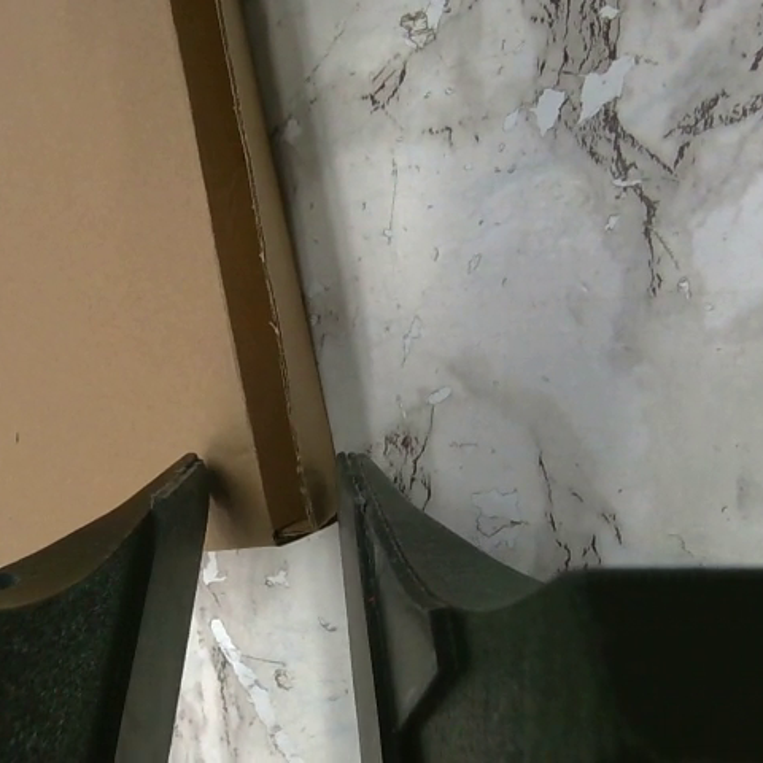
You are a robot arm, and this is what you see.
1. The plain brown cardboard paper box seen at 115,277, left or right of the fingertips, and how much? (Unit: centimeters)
It's 4.2 cm to the left.
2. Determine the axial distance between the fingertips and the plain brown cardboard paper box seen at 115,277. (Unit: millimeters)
Around 47 mm forward.
